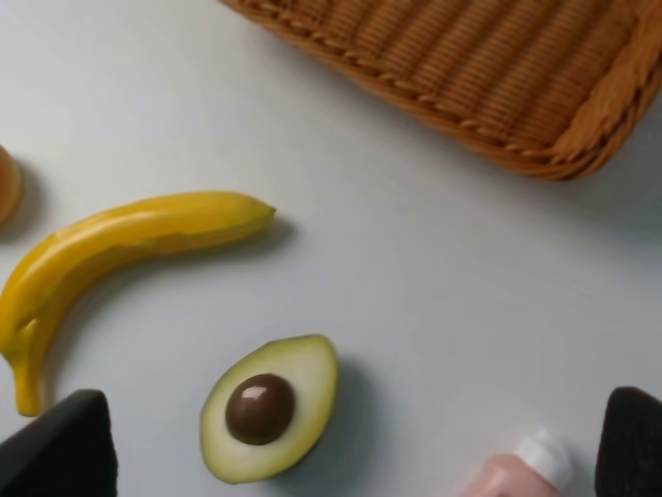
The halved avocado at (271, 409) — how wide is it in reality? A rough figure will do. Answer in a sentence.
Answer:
The span of the halved avocado at (271, 409) from edge to edge is 9 cm.
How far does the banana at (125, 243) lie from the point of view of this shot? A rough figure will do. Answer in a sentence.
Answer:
The banana at (125, 243) lies at roughly 36 cm from the camera.
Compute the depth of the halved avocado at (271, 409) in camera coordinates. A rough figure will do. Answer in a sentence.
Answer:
The camera is separated from the halved avocado at (271, 409) by 32 cm.
